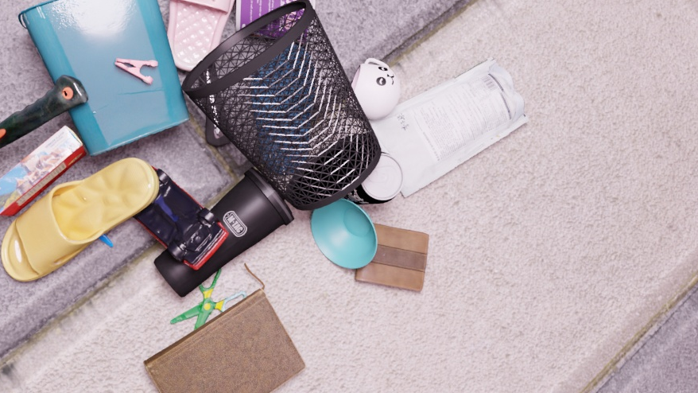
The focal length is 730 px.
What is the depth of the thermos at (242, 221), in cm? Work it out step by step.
Edge pixels: (171, 288), (275, 189)
True span across the line of sight ≈ 21.9 cm
Apparent span = √((275 − 171)² + (288 − 189)²) = 144 px
Distance = focal length × true span / apparent span = 730 × 21.9 / 144 = 111.0 cm
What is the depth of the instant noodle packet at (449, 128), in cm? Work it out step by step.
Edge pixels: (383, 151), (511, 76)
True span across the line of sight ≈ 25.8 cm
Apparent span = √((511 − 383)² + (151 − 76)²) = 148 px
Distance = focal length × true span / apparent span = 730 × 25.8 / 148 = 127.3 cm
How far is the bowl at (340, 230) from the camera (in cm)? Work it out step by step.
Edge pixels: (345, 198), (345, 268)
True span across the line of sight ≈ 11.2 cm
Apparent span = 268 − 198 = 70 px
Distance = focal length × true span / apparent span = 730 × 11.2 / 70 = 116.8 cm
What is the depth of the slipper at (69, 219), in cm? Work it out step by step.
Edge pixels: (3, 266), (151, 165)
True span across the line of sight ≈ 25.8 cm
Apparent span = √((151 − 3)² + (266 − 165)²) = 179 px
Distance = focal length × true span / apparent span = 730 × 25.8 / 179 = 105.2 cm
